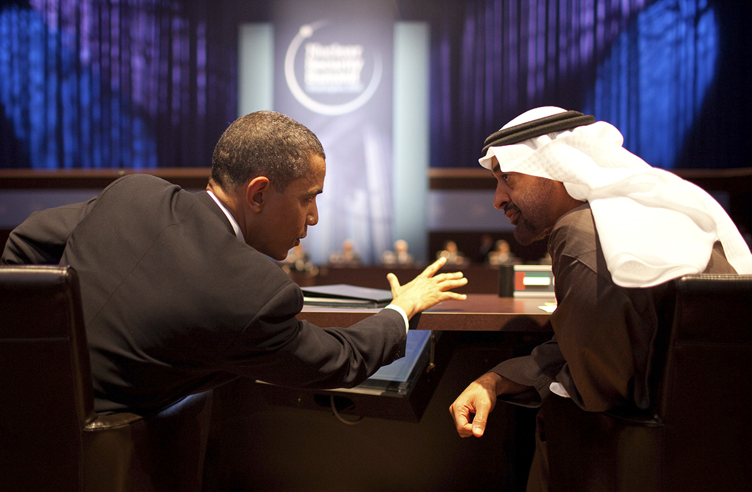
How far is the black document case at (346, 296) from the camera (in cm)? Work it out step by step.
Edges: (303, 294), (392, 297)
True size ≈ 24.2 cm
Size in pixels = √((392 − 303)² + (297 − 294)²) = 89 px
Focal length ≈ 510 px
Depth = focal length × true size ÷ size in pixels = 510 × 24.2 ÷ 89 = 138.7 cm
